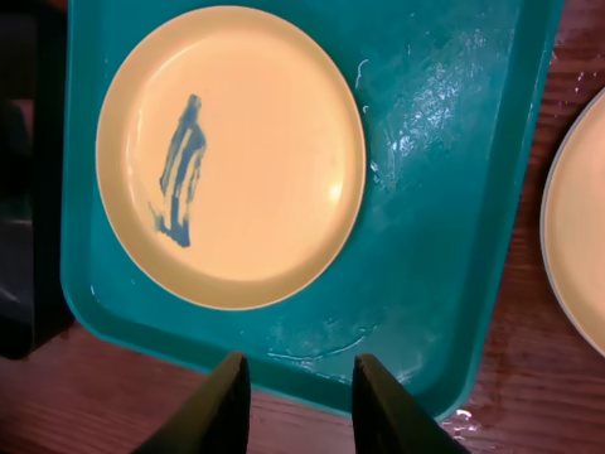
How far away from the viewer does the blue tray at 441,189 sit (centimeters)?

Relative to the camera, the blue tray at 441,189 sits at a depth of 23.4 cm.

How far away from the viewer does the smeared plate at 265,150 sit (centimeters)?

Relative to the camera, the smeared plate at 265,150 sits at a depth of 26.0 cm.

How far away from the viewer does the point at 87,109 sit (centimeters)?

Relative to the camera, the point at 87,109 sits at a depth of 29.3 cm.

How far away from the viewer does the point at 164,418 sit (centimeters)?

Relative to the camera, the point at 164,418 sits at a depth of 32.3 cm.

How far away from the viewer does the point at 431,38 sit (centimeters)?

Relative to the camera, the point at 431,38 sits at a depth of 22.5 cm.

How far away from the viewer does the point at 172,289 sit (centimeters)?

Relative to the camera, the point at 172,289 sits at a depth of 28.1 cm.

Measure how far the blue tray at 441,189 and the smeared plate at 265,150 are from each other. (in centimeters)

The vector from the blue tray at 441,189 to the smeared plate at 265,150 has a length of 11.0 cm.

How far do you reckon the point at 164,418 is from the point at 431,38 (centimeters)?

The Euclidean distance from the point at 164,418 to the point at 431,38 measures 32.8 cm.

